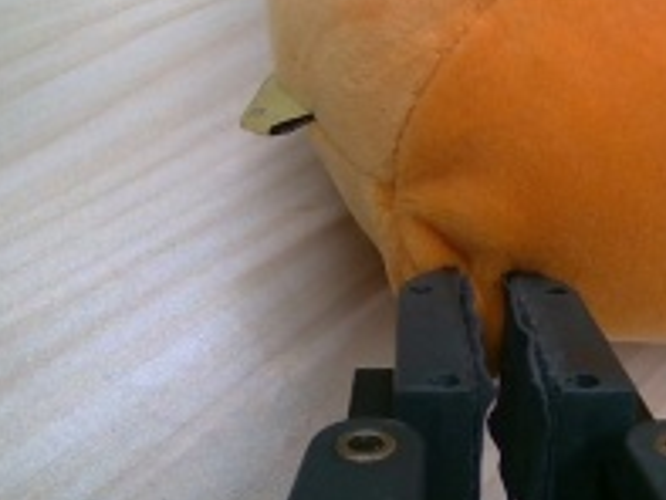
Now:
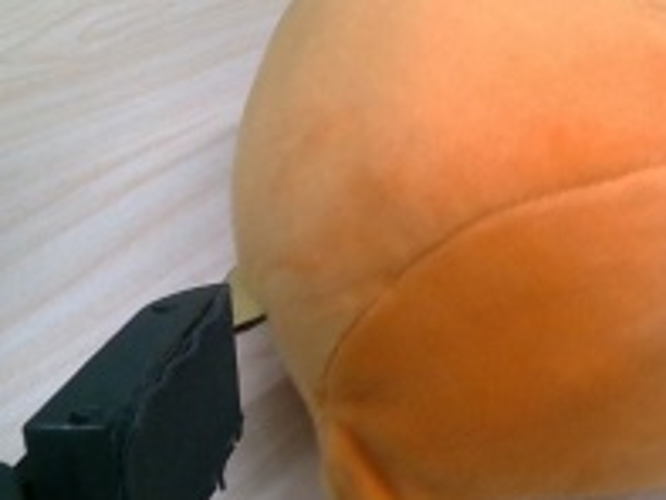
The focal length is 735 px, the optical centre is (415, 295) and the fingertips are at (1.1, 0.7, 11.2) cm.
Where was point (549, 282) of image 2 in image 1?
out of view
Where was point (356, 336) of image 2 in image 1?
[439, 83]
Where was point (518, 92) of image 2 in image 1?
out of view
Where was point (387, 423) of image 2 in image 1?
[477, 199]
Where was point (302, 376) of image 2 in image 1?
[363, 170]
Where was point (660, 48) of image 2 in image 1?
out of view
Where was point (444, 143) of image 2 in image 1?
out of view
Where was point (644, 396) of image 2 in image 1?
out of view
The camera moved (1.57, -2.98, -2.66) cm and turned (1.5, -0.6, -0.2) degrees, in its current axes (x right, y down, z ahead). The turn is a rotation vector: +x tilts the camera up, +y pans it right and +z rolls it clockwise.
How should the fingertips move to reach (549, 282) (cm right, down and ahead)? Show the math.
In image 1: out of view, so can't triangulate
Depth: about 11.4 cm
Right of the camera = (x - centre x) * depth / focal length = (549 - 415) * 11.4 / 735 = 2.1 cm
Down from the camera = (y - centre y) * depth / focal length = (282 - 295) * 11.4 / 735 = -0.2 cm
Offset = (right, down, depth) - fingertips = (2.1, -0.2, 11.4) - (1.1, 0.7, 11.2) = (1.0, -0.9, 0.2) cm
Between the fingers? yes
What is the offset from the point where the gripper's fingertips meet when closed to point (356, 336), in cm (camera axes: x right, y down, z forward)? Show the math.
In image 1: (439, 83)
Lens distortion: small
With the camera's turn undone = (439, 83) rotated by (-1.5, 0.6, 0.2) degrees = (447, 104)
Disparity in y = 104 - 336 = -232 px
Pixels from centre = 104 - 295 = -191 px
Depth = (focal length * move down - pixels from centre * move ahead) / disparity = (735 * (-2.98) - (-191) * (-2.66)) / (-232) = (-2190.3 - 508.06) / (-232) = -2698.36 / (-232) = 11.6 cm
Right of the camera = (x - centre x) * depth / focal length = (356 - 415) * 11.6 / 735 = -0.9 cm
Down from the camera = (y - centre y) * depth / focal length = (336 - 295) * 11.6 / 735 = 0.6 cm
Offset = (right, down, depth) - fingertips = (-0.9, 0.6, 11.6) - (1.1, 0.7, 11.2) = (-2.0, -0.1, 0.4) cm
Between the fingers? yes
